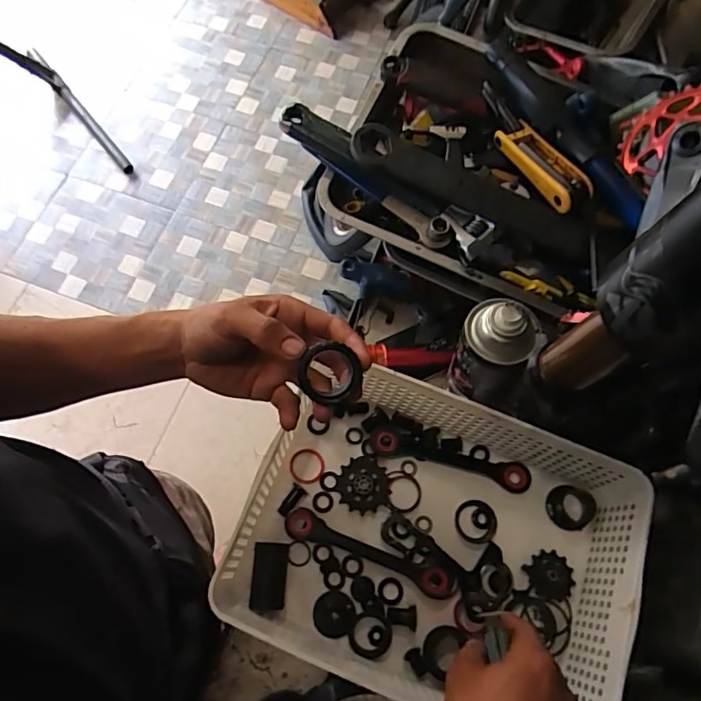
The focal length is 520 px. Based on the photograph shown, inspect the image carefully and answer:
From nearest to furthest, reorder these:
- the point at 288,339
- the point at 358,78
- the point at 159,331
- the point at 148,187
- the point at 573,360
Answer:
the point at 573,360, the point at 288,339, the point at 159,331, the point at 148,187, the point at 358,78

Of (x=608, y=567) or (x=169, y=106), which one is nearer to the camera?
(x=608, y=567)

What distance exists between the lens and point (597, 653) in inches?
17.05

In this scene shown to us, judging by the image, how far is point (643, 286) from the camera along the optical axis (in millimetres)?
209

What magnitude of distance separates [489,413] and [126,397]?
1.211 m

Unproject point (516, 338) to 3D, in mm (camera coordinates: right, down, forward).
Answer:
(134, -9, 426)

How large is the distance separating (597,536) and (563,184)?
35.3 centimetres

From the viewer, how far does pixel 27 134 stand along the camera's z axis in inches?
67.71

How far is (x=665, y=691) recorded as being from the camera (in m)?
0.390

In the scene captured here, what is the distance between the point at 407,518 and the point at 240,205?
4.690ft

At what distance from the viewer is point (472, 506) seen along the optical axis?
1.693ft

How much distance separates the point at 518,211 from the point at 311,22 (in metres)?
1.861

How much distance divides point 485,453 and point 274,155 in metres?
1.541

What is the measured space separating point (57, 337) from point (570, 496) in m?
0.500

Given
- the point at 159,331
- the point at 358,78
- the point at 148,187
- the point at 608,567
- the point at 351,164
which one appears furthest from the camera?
the point at 358,78

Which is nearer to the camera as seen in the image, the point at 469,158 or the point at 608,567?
the point at 608,567

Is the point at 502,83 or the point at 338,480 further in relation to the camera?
the point at 502,83

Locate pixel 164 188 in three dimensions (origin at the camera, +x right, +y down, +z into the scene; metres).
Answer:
(-0.626, -0.540, 1.733)

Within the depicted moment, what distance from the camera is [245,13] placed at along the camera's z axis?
2.023 meters

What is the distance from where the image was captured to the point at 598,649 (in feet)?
1.424

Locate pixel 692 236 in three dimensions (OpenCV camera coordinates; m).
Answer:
(0.122, -0.040, 0.192)

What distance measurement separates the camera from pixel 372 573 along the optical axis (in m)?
0.482

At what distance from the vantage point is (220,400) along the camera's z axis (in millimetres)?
1439
